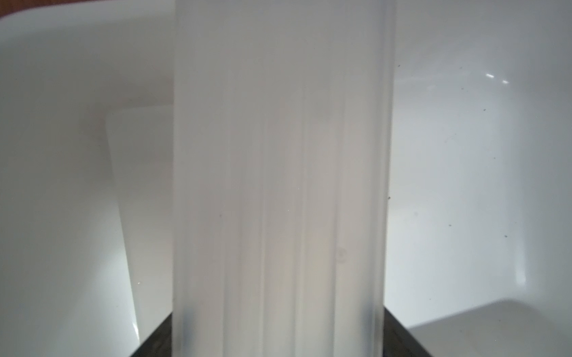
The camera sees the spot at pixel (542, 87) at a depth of 17.8 centimeters.
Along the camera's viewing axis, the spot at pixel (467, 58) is 17.3 centimeters out.
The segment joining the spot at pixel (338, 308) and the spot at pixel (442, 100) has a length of 17.6 centimeters.
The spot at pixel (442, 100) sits 18.0 centimeters from the camera.
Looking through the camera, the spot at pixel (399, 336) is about 7.4 centimeters away.
